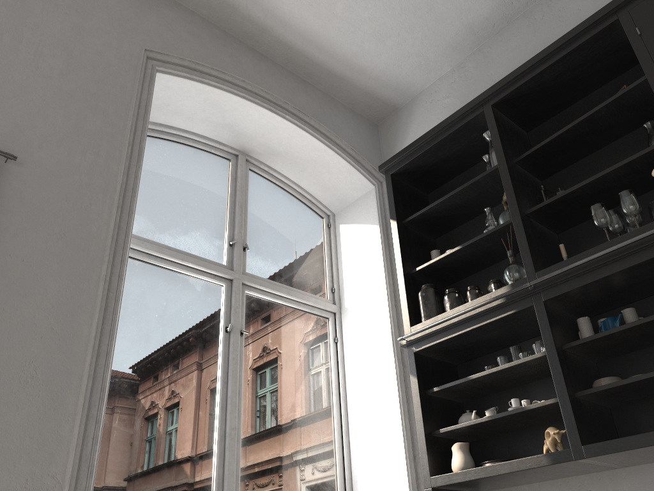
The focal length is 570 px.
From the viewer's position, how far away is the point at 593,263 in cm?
248

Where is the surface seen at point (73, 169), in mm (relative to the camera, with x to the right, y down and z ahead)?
(-1184, -379, 2642)

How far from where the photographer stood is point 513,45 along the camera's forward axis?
3849 millimetres

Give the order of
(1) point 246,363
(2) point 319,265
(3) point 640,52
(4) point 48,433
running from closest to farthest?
1. (4) point 48,433
2. (3) point 640,52
3. (1) point 246,363
4. (2) point 319,265

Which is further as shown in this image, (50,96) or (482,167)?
(482,167)

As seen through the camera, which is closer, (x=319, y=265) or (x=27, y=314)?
(x=27, y=314)

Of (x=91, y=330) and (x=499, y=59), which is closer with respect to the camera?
(x=91, y=330)

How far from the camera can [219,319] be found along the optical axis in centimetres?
347

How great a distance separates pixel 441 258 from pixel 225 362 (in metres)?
1.40

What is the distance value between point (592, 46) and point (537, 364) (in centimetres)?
166

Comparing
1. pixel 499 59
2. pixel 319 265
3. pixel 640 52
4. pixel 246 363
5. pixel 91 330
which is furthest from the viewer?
pixel 319 265

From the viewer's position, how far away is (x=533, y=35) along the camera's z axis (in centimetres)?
373

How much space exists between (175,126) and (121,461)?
2.15m

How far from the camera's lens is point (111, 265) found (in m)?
2.54

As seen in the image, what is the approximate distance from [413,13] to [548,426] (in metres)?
2.73

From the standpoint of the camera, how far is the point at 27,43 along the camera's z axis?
2764mm

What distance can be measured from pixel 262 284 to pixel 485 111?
1.76 m

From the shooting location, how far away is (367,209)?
4.29 m

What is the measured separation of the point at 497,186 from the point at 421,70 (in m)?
1.39

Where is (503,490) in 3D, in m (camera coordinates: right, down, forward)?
(0.91, 1.24, 2.93)

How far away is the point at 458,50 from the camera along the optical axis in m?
4.12

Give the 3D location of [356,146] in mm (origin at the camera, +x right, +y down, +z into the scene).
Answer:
(224, -805, 4374)

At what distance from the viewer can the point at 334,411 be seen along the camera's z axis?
12.3 ft
